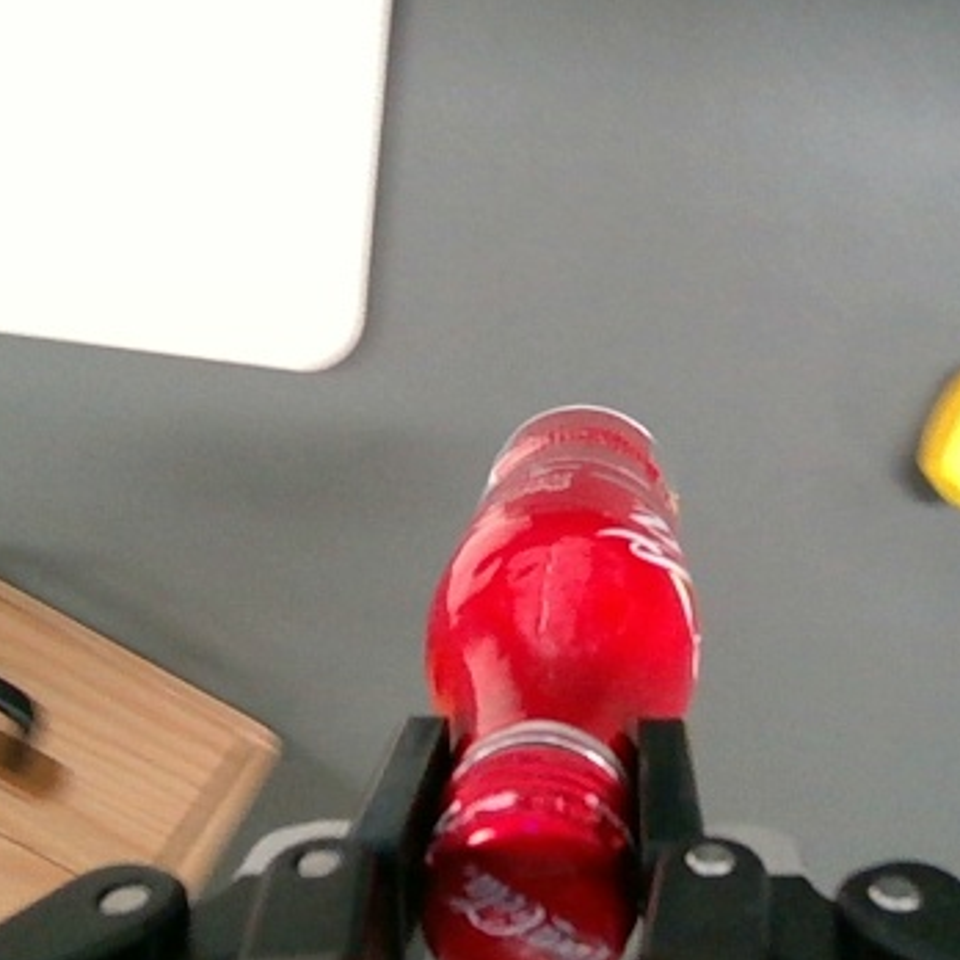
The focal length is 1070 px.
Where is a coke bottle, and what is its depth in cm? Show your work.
Position in the image: (561, 613)
Edges: (433, 704), (684, 707)
Size in pixels = √((684 - 433)² + (707 - 704)²) = 251 px
Real size ≈ 4.2 cm
Depth = focal length · real size / size in pixels = 1070 · 4.2 / 251 = 17.9 cm
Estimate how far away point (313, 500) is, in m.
0.602
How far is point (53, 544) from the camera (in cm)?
60.5
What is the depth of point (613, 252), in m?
0.575
